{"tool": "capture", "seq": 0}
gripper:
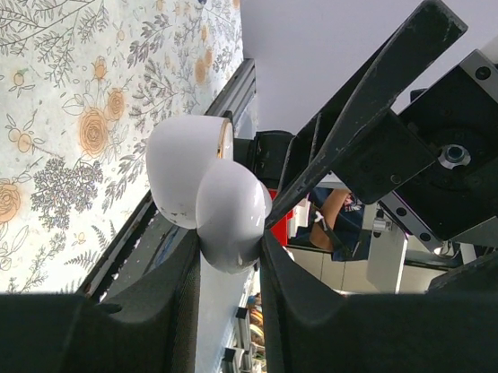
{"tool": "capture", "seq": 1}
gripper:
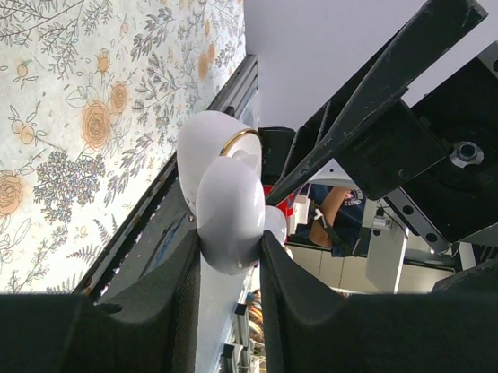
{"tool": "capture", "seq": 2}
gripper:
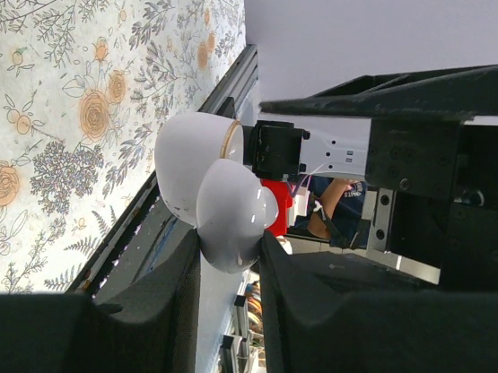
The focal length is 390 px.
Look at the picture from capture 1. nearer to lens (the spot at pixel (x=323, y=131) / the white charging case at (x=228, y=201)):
The white charging case at (x=228, y=201)
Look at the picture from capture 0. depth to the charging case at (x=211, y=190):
11.9cm
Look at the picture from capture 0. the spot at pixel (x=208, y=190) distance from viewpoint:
12.0cm
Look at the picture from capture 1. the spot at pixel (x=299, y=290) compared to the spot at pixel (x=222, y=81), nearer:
The spot at pixel (x=299, y=290)
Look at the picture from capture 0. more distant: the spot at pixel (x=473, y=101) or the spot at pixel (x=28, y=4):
The spot at pixel (x=28, y=4)
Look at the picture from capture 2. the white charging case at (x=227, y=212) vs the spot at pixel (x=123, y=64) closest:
The white charging case at (x=227, y=212)
